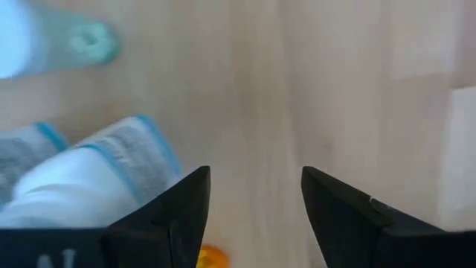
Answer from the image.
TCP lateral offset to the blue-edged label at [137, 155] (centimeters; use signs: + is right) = -5.4
